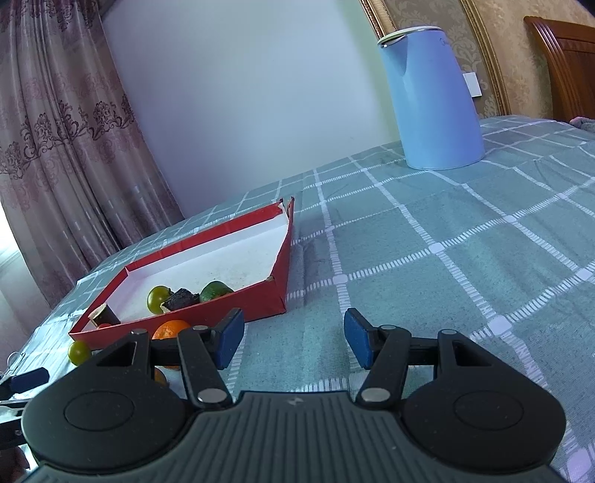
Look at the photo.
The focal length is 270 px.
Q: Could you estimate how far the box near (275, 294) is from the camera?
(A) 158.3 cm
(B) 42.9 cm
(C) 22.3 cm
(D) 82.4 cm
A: (C)
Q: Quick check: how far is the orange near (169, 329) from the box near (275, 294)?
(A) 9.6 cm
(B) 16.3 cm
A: (A)
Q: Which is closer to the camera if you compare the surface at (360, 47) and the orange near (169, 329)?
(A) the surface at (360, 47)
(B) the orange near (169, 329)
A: (B)
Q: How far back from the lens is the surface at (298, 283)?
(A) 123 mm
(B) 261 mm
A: (B)
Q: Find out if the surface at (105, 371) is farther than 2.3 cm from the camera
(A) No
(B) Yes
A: (B)
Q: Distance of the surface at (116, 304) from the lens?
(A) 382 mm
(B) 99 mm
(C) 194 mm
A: (A)
